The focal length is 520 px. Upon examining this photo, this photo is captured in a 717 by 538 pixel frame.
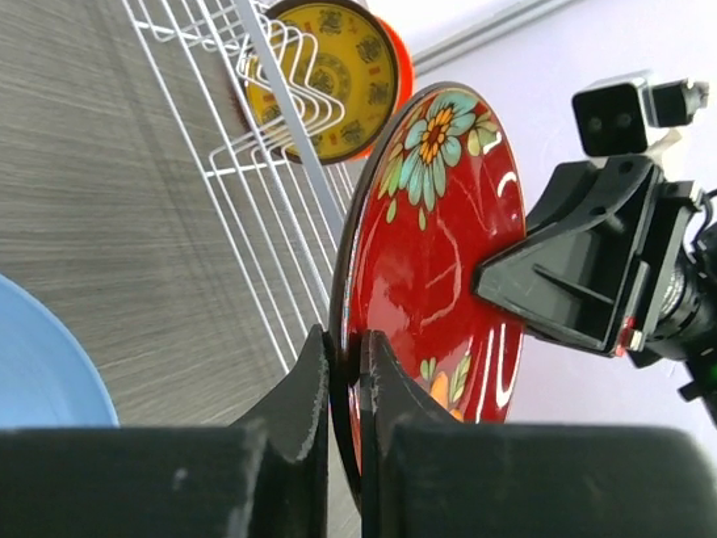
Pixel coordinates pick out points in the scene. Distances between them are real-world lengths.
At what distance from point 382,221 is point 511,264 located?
90 millimetres

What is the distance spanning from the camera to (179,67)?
1.372 feet

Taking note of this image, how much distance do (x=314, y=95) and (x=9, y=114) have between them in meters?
0.260

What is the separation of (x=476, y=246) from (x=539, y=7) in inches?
28.20

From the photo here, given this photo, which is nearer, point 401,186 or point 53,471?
point 53,471

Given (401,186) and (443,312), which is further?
(443,312)

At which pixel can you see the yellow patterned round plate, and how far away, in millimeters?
[323, 78], 474 millimeters

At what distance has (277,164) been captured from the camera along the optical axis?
477 mm

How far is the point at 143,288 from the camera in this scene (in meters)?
0.316

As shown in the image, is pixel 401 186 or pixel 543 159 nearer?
pixel 401 186

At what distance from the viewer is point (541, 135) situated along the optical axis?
806 millimetres

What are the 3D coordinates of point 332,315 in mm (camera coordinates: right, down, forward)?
(-6, 12, 131)

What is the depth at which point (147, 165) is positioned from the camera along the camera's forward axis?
0.352 m

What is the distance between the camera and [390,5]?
697mm

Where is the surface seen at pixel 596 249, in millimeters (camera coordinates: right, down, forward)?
(118, -9, 253)

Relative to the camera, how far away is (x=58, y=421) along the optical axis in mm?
227

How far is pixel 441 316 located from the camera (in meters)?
0.202
